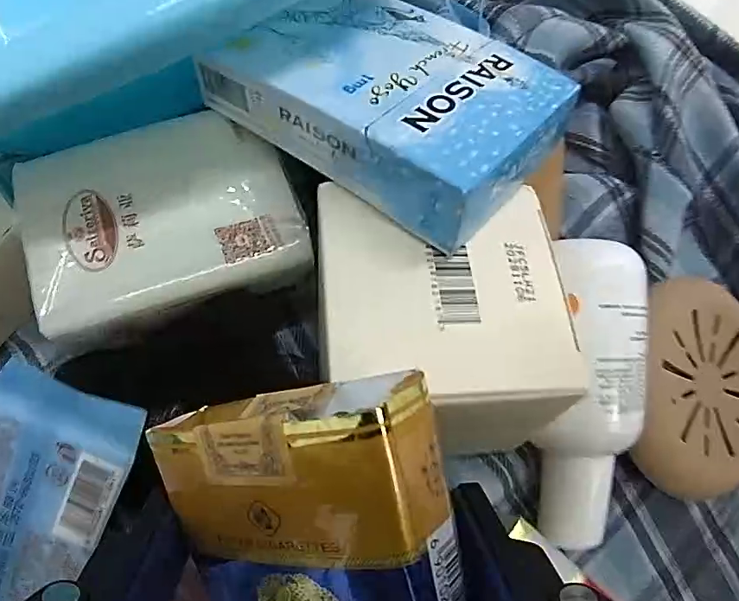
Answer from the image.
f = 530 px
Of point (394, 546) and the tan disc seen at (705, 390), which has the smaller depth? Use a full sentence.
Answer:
Point (394, 546) and the tan disc seen at (705, 390) differ in depth, and the closer of them is point (394, 546).
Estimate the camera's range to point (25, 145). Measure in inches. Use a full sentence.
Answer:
From where the picture was taken, point (25, 145) is about 5.3 inches away.
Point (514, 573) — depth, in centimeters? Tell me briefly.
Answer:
The distance from the camera to point (514, 573) is 7.6 centimeters.
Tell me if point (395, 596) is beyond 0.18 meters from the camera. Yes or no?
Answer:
no
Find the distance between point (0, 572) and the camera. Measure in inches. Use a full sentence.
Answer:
In this image, the depth of point (0, 572) is roughly 3.3 inches.
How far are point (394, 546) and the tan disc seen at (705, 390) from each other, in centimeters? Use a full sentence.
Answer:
From point (394, 546) to the tan disc seen at (705, 390) it is 12.2 centimeters.
